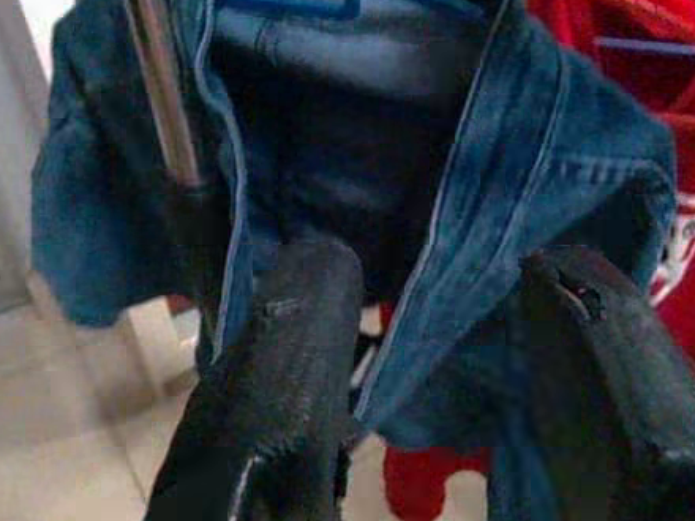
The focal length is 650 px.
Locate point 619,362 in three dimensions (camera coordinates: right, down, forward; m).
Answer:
(0.029, 0.011, 0.067)

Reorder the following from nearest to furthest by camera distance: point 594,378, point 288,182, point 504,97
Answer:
point 594,378 → point 504,97 → point 288,182

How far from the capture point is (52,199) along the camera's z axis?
15.86 inches

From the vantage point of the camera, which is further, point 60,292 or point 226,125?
point 60,292

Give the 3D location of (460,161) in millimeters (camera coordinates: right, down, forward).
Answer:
(47, -41, 261)

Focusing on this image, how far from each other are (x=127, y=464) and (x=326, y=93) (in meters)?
0.876

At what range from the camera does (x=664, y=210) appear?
0.279 meters

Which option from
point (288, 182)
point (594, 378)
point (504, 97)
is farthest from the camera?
point (288, 182)

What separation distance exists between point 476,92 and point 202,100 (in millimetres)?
122

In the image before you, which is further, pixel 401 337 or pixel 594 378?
pixel 401 337

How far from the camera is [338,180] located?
0.357 m

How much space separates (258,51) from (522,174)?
0.148 m

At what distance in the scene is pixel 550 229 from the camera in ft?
0.901

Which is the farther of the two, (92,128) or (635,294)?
(92,128)

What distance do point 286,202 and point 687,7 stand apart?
1.157 feet

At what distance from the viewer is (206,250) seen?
13.36 inches

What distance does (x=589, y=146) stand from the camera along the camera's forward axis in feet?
0.866

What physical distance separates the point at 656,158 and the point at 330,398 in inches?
9.68

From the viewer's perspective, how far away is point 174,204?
326 millimetres

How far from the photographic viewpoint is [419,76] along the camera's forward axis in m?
0.302

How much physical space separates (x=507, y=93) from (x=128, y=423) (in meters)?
1.000

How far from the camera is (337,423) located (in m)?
0.071

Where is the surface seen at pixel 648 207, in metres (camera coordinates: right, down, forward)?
(0.135, -0.024, 0.279)
